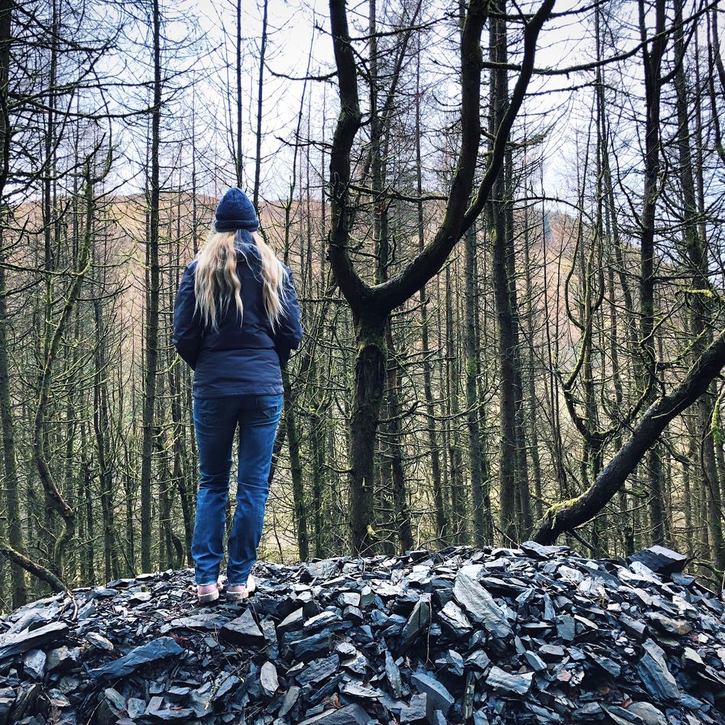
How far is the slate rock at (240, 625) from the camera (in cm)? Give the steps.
Edge pixels: (219, 632), (263, 632)
Physical size ≈ 24.0 cm
Size in pixels = 263 − 219 = 44 px
Focal length ≈ 580 px
Distance = focal length × physical size / size in pixels = 580 × 24.0 / 44 = 316.4 cm
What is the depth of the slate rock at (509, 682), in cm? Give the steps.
Edge pixels: (487, 676), (531, 685)
Physical size ≈ 23.0 cm
Size in pixels = √((531 − 487)² + (685 − 676)²) = 45 px
Distance = focal length × physical size / size in pixels = 580 × 23.0 / 45 = 296.4 cm
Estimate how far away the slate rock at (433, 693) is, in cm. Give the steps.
Edge pixels: (413, 671), (449, 709)
Physical size ≈ 26.3 cm
Size in pixels = √((449 − 413)² + (709 − 671)²) = 52 px
Distance = focal length × physical size / size in pixels = 580 × 26.3 / 52 = 293.3 cm
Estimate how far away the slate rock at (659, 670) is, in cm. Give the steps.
Edge pixels: (648, 638), (672, 700)
Physical size ≈ 36.4 cm
Size in pixels = √((672 − 648)² + (700 − 638)²) = 66 px
Distance = focal length × physical size / size in pixels = 580 × 36.4 / 66 = 319.9 cm
